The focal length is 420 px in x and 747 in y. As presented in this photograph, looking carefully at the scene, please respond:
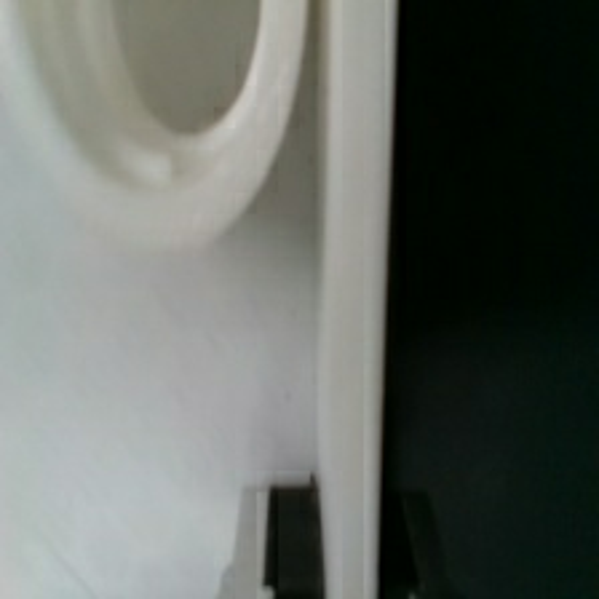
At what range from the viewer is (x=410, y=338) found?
0.286 feet

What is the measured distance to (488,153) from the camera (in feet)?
0.26

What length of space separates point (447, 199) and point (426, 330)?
0.02 meters

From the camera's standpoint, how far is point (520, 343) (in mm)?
87

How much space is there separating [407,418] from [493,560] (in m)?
0.03

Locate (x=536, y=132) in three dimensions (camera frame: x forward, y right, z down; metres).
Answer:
(0.080, 0.044, -0.017)

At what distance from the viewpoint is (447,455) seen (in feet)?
0.30

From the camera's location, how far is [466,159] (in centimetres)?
8.0

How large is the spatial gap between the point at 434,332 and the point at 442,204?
1.5 cm

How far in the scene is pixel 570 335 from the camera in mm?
87

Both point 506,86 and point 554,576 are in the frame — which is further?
point 554,576

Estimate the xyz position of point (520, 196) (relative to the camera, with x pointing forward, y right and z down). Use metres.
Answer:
(0.082, 0.042, -0.011)

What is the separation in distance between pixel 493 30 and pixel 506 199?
0.02 meters

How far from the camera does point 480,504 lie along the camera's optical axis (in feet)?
0.31

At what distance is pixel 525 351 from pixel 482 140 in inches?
1.07

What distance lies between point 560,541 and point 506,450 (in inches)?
0.79

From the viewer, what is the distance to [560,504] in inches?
3.72

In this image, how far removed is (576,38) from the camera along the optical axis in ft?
0.25

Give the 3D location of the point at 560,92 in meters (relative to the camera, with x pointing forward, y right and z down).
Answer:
(0.078, 0.047, -0.021)
